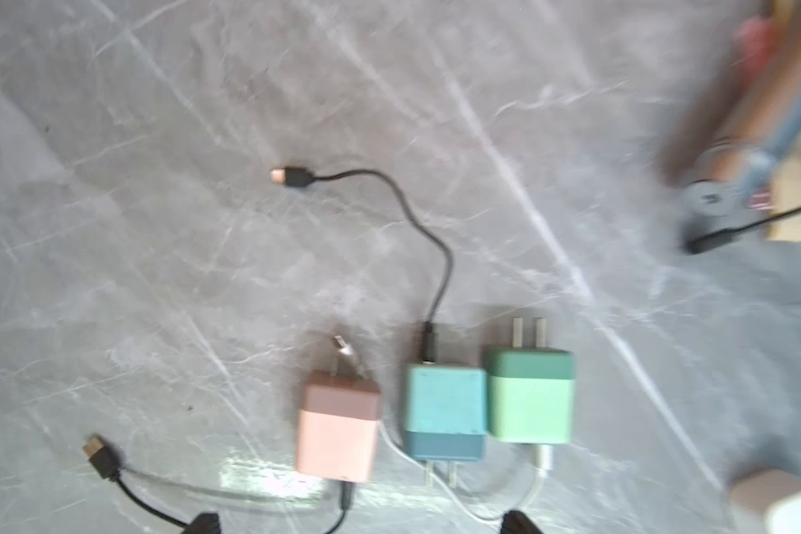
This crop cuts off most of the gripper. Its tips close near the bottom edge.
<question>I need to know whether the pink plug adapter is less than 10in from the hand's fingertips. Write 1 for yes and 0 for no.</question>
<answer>1</answer>
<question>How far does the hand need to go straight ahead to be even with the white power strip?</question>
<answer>3.0in.</answer>
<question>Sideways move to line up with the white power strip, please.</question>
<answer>Right 8.8in.</answer>
